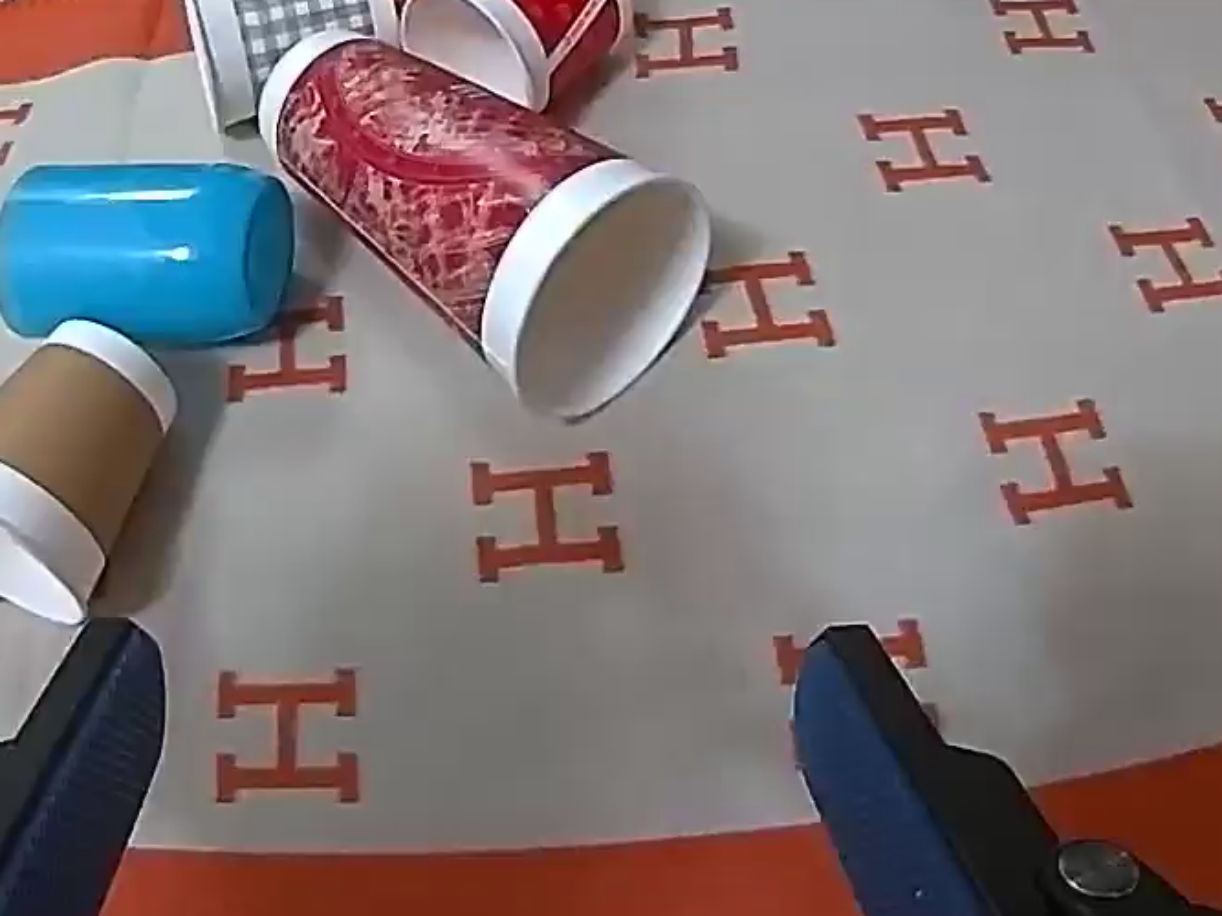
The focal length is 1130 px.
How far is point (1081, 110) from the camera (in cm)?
46.1
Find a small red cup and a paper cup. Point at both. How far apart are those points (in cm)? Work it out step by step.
Small red cup: at (524, 30), depth ≈ 44.8 cm
Paper cup: at (556, 253), depth ≈ 34.1 cm
Difference in the image plane ≈ 10.4 cm
Depth difference = 44.8 - 34.1 = 10.7 cm
Total distance = √(difference in the image plane² + depth difference²) = √(10.4² + 10.7²) = 14.9 cm
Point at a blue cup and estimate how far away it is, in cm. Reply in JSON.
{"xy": [158, 253], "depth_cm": 41.1}
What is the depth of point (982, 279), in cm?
41.6
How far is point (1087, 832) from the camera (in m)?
0.292
